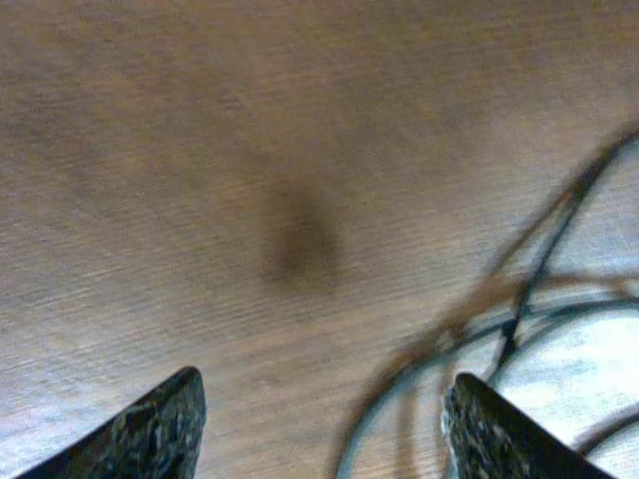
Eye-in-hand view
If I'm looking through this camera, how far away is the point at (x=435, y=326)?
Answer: 5.0 in.
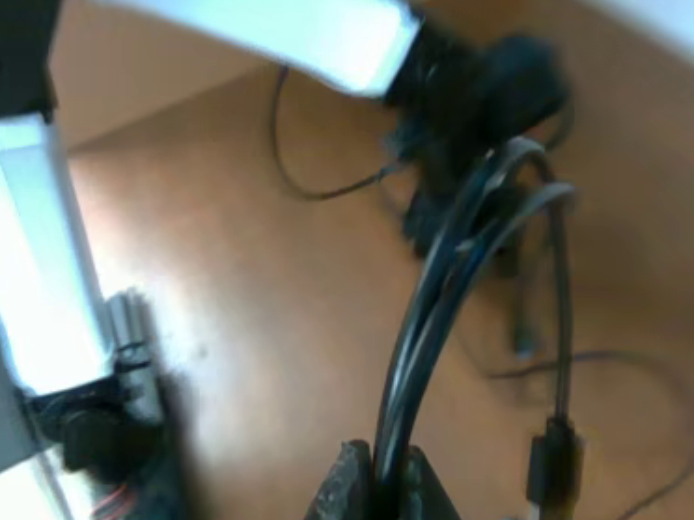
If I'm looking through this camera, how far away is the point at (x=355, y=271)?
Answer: 24.5 in.
